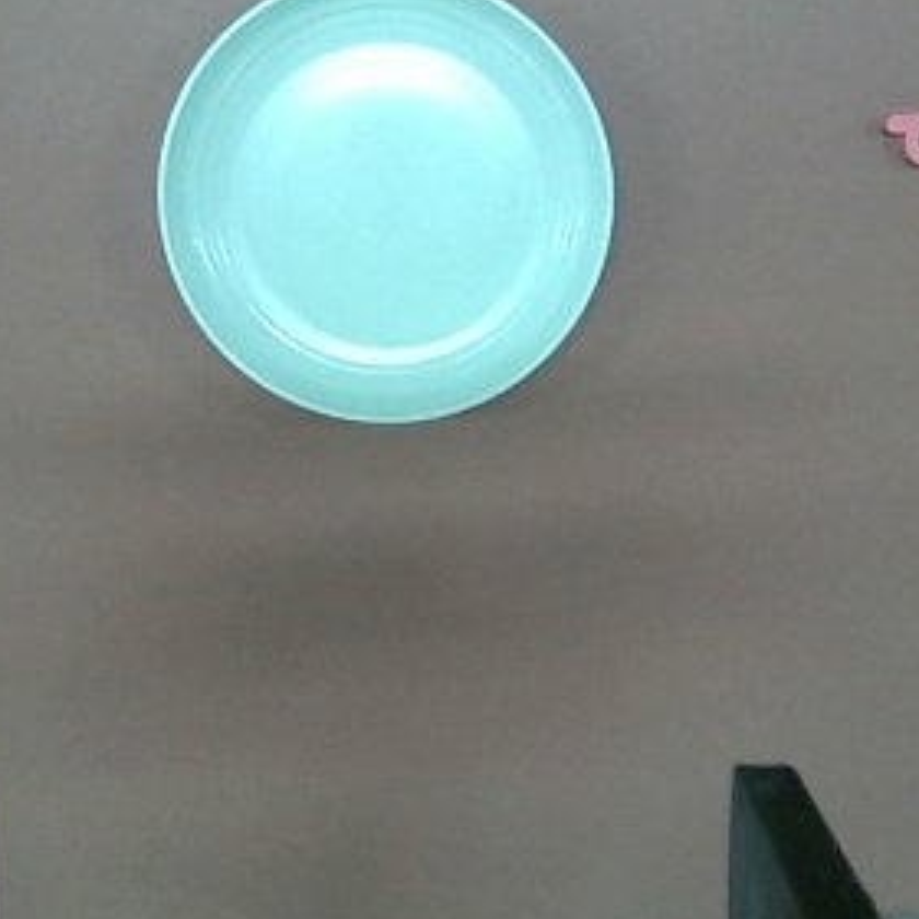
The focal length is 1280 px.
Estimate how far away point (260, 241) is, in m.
0.572
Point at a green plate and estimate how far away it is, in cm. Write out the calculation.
Pixel: (382, 155)
Edges: (159, 195), (612, 195)
Apparent span = 612 - 159 = 453 px
Real span ≈ 19.6 cm
Depth = focal length * real span / apparent span = 1280 * 19.6 / 453 = 55.4 cm
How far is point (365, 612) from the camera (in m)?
0.608
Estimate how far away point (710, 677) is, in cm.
61.5
